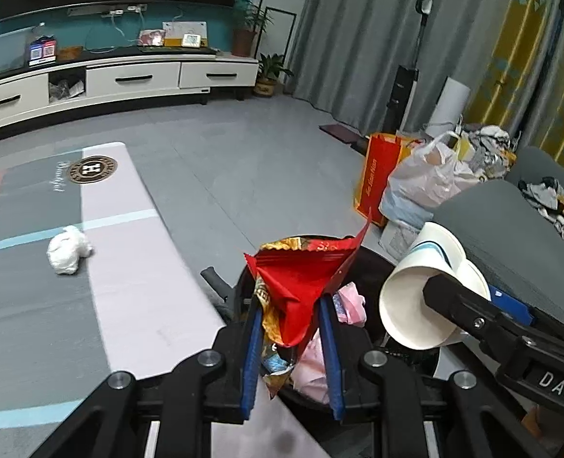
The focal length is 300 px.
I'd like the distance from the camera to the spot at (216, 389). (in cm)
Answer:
6.8 centimeters
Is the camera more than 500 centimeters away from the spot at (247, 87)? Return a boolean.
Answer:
false
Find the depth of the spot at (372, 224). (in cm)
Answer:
117.5 centimeters
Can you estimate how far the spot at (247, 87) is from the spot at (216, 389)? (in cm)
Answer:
220.2 centimeters
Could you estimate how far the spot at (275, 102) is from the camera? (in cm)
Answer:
221.4 centimeters
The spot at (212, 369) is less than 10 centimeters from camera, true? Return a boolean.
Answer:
true
